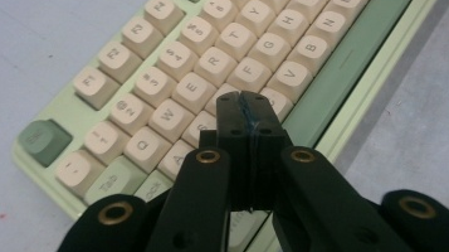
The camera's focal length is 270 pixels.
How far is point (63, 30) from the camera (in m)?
0.213
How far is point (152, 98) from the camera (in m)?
0.139
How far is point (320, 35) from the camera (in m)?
0.144
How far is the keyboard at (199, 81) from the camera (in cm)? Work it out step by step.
Physical size: about 21.2 cm
Opposite edges: (32, 120), (413, 33)
Apparent size = sqrt((413 - 32)^2 + (120 - 33)^2) = 391 px
Depth = focal length * physical size / apparent size = 270 * 21.2 / 391 = 14.6 cm
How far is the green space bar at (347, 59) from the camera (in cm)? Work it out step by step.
Physical size: about 1.7 cm
Opposite edges: (334, 50), (363, 70)
Apparent size = sqrt((363 - 334)^2 + (70 - 50)^2) = 35 px
Depth = focal length * physical size / apparent size = 270 * 1.7 / 35 = 13.1 cm
